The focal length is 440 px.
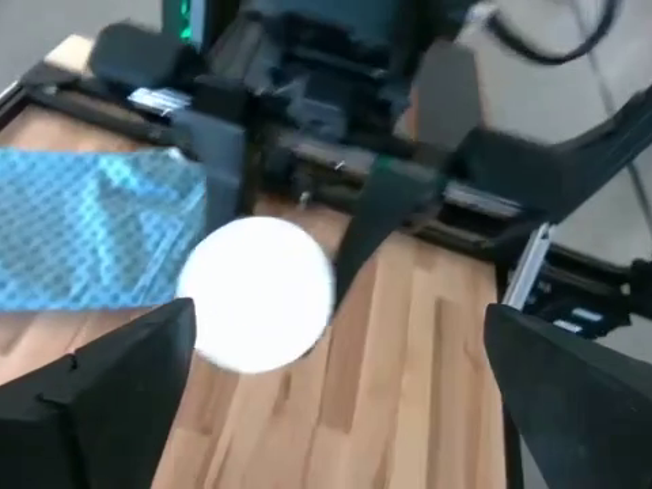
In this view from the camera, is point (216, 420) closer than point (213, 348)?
No

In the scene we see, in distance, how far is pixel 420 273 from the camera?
0.635 meters

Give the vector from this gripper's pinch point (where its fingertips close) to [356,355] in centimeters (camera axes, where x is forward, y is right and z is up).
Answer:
(41.9, 3.1, -11.3)

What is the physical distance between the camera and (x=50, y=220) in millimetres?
480

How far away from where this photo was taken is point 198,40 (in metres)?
1.644

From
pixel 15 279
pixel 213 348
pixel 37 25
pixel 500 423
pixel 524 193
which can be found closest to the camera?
pixel 213 348

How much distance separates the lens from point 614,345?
184.6 cm

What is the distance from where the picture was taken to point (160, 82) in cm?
16.4

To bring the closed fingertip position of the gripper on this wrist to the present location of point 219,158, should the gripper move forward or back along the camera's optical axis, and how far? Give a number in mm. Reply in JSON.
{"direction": "forward", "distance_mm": 57}

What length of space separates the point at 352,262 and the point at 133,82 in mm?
109

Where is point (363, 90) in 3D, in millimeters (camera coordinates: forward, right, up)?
(162, 13, 56)

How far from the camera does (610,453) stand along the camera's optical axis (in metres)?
0.072

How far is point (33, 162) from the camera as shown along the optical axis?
20.02 inches

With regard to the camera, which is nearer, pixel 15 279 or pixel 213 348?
pixel 213 348

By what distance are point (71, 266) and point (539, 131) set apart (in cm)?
291.9

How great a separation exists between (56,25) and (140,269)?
2.173m

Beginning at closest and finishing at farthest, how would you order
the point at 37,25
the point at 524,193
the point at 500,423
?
the point at 524,193
the point at 500,423
the point at 37,25

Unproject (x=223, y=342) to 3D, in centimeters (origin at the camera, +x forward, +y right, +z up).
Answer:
(12.8, -3.0, -2.9)

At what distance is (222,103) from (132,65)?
0.037 metres

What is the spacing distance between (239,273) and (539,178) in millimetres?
110

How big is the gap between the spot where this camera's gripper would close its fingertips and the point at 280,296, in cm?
2.9

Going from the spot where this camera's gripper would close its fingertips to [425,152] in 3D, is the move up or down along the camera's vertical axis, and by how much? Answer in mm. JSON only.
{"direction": "up", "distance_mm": 57}

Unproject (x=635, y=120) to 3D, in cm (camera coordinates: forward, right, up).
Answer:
(47.2, 32.3, 13.0)

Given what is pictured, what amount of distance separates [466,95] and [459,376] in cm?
261.9

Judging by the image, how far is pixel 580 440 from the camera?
78 millimetres

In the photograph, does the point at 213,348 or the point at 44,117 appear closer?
the point at 213,348

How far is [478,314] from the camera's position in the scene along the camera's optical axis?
62.0cm
